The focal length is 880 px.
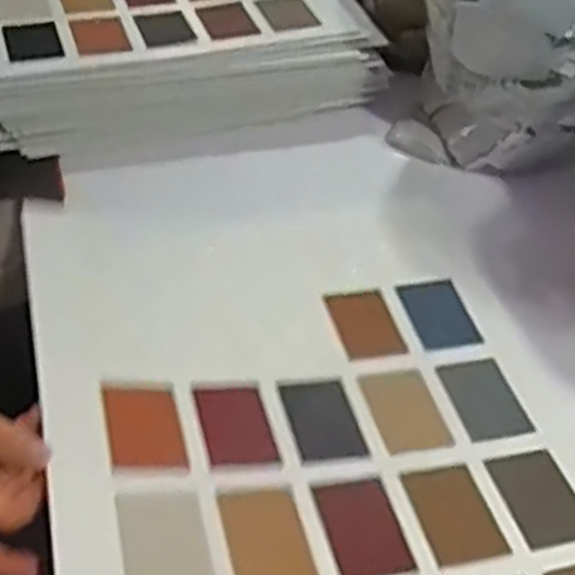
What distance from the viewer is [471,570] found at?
1.701 ft

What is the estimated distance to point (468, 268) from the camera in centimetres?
72.9

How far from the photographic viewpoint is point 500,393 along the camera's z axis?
62.9 cm

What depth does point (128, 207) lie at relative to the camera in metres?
0.79

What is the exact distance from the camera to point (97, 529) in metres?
0.48

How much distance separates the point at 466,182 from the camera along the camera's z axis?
80.1 cm

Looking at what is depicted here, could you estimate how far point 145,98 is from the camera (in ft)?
2.60

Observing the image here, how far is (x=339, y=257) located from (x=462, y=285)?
0.334 feet

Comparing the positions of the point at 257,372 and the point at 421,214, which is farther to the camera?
the point at 421,214

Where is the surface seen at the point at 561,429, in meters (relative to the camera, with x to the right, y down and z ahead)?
(0.187, 0.097, 0.609)

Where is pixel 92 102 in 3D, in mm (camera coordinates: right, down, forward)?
(-173, -164, 776)

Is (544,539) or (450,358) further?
(450,358)

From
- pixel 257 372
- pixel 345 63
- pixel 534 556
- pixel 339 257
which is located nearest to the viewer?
pixel 534 556

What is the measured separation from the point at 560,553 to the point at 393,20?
1.916 feet

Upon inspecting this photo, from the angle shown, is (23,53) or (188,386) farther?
(23,53)

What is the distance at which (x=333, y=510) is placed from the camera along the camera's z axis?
1.755 ft

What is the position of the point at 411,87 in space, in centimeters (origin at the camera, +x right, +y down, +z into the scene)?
(12.3, -19.9, 87.5)

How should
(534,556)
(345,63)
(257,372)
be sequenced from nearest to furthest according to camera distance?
(534,556)
(257,372)
(345,63)

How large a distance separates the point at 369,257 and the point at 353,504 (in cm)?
25.0

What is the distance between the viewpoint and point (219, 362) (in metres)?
0.60

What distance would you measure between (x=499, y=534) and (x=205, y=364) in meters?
0.21

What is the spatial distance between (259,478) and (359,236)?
28.4 cm

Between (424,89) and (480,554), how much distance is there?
47.4 centimetres
